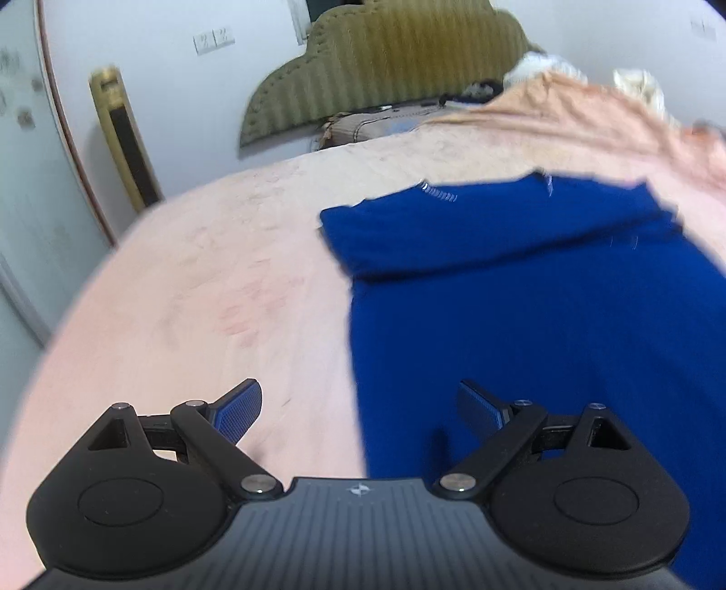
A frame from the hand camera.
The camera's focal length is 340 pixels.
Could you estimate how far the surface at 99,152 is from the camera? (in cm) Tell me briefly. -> The camera sees the surface at 99,152 at a depth of 106.3 centimetres.
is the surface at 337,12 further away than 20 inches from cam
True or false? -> True
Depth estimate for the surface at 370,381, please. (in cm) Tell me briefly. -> In camera coordinates, the surface at 370,381 has a depth of 22.3 centimetres.
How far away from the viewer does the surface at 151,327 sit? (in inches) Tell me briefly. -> The surface at 151,327 is at a depth of 12.5 inches.
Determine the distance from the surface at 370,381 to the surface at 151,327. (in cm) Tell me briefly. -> The surface at 151,327 lies at a distance from the surface at 370,381 of about 25.2 centimetres.
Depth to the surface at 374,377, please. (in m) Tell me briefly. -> The surface at 374,377 sits 0.225 metres from the camera.
